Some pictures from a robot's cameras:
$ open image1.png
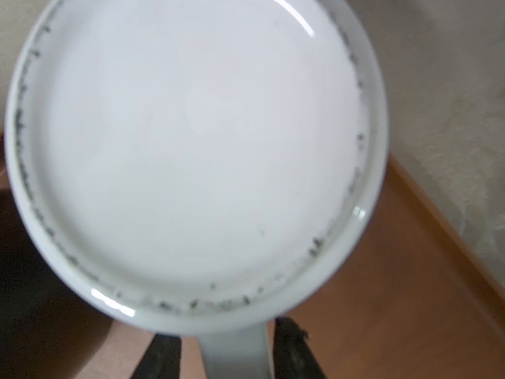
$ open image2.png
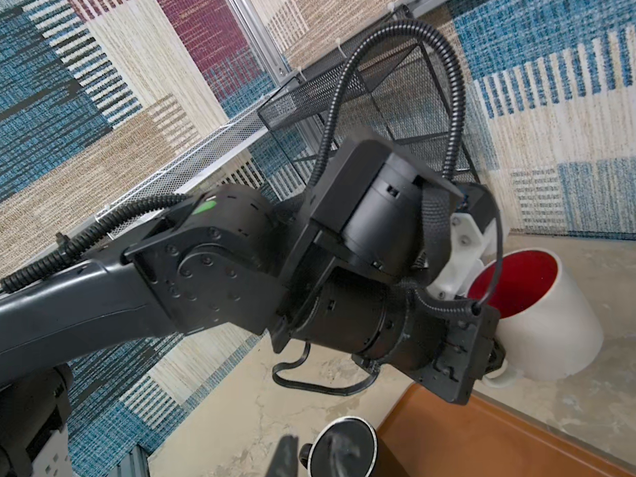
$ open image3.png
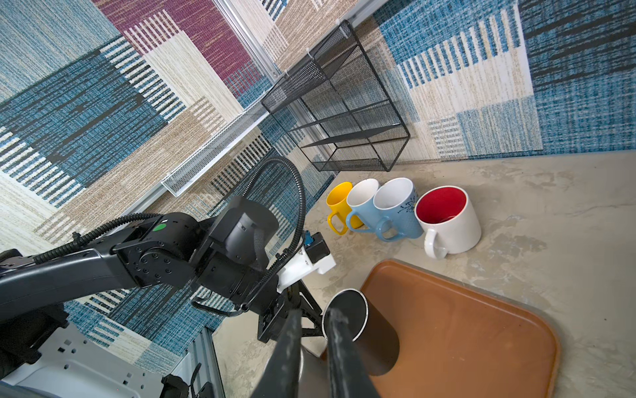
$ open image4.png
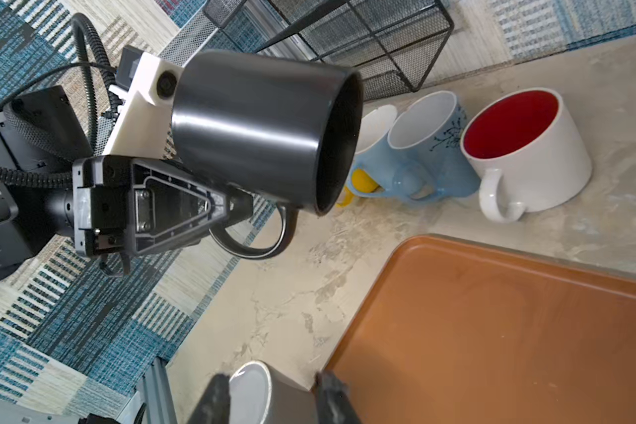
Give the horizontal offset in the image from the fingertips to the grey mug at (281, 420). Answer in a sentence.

The left/right gap between the gripper fingers and the grey mug at (281, 420) measures 9 mm to the right.

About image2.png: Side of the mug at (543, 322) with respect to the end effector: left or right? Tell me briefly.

Measured against the claw, the mug at (543, 322) lies right.

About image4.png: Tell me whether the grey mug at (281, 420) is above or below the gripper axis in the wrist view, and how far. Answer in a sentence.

In the gripper frame, the vertical correction needed to align with the grey mug at (281, 420) is 185 mm down.

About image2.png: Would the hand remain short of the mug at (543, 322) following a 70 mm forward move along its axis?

Yes

